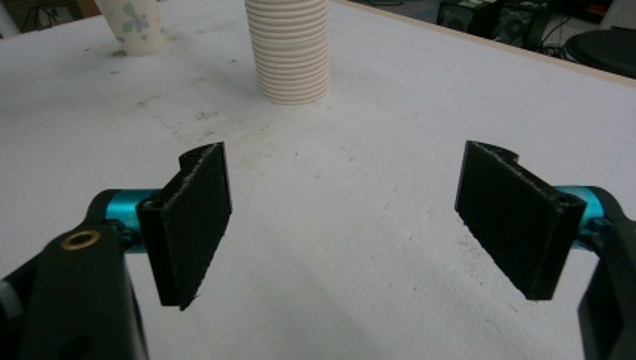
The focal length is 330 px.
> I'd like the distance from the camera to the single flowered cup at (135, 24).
38.4 cm.
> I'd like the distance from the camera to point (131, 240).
7.8 cm.
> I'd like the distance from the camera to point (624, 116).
28.6 cm.
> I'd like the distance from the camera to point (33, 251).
20.2 cm.
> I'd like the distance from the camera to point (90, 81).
36.5 cm.
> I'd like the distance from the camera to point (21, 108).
32.7 cm.
